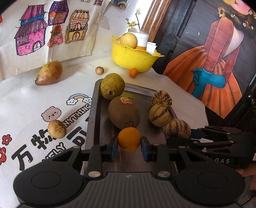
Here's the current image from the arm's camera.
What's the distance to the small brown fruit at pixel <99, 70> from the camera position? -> 12.9 inches.
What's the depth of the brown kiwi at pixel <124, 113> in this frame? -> 7.3 inches.
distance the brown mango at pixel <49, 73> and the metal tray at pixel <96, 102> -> 5.1 inches.
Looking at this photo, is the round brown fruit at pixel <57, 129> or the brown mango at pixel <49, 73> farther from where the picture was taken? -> The brown mango.
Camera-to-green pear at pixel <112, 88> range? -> 9.1 inches.
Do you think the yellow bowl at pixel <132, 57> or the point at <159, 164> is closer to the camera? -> The point at <159, 164>.
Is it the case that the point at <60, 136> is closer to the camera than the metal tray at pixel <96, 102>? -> Yep.
